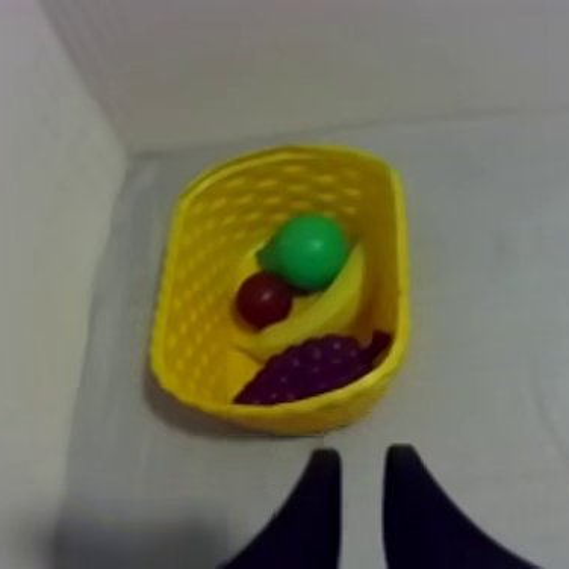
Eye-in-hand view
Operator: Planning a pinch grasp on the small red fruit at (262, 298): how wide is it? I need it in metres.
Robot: 0.048 m, roughly.
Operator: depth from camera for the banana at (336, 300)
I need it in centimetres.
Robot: Estimated at 49.5 cm.
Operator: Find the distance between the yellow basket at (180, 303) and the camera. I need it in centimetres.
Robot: Close to 46.9 cm.
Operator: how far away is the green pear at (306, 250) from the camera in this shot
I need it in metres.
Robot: Estimated at 0.502 m.
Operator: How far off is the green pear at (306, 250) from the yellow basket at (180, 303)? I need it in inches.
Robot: My estimate is 4.6 in.
